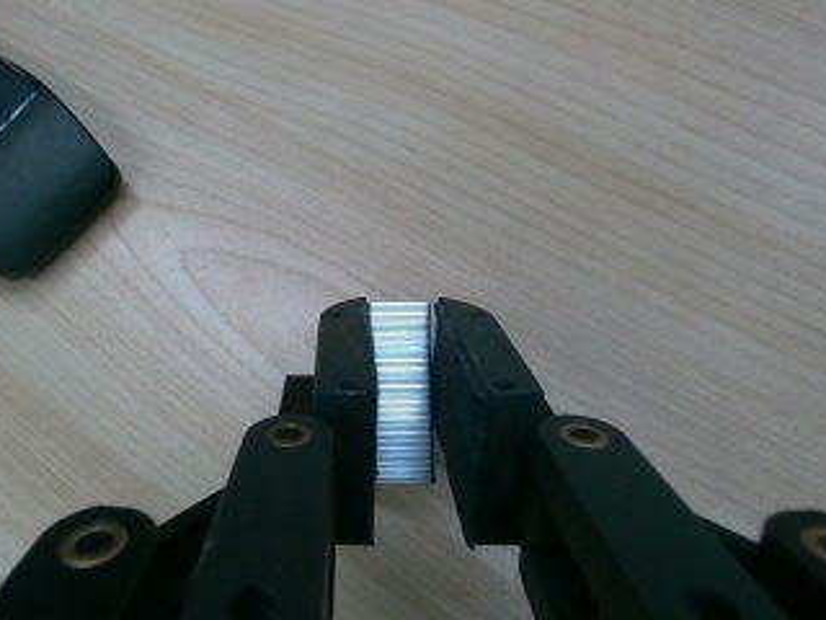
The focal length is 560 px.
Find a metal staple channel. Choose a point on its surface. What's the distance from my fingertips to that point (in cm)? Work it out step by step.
Where the fingertips would meet: at (396, 342), depth ~ 11.2 cm
Metal staple channel: at (396, 316), depth ~ 10.7 cm
Ahead = object depth - fingertip depth = 10.7 - 11.2 = -0.5 cm
Right of the fingertips ~ -0.1 cm
Down from the fingertips ~ -0.5 cm
Straight-line distance = sqrt(ahead**2 + right**2 + down**2) = sqrt((-0.5)**2 + (-0.1)**2 + (-0.5)**2) = 0.7 cm
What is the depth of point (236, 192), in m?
0.147
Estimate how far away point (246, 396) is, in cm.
12.7
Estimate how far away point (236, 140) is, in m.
0.153
